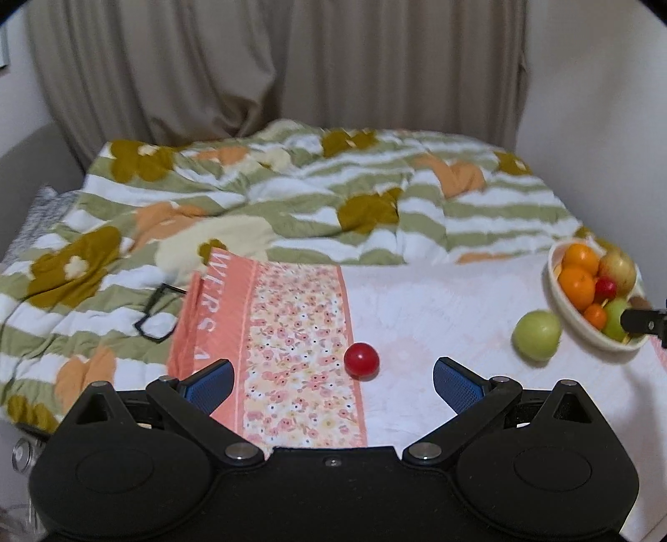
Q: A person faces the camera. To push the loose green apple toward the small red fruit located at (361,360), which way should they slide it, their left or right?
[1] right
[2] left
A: 1
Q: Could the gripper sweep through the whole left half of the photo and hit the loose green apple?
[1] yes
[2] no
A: 2
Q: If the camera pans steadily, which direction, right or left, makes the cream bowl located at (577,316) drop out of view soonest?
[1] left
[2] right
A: 1
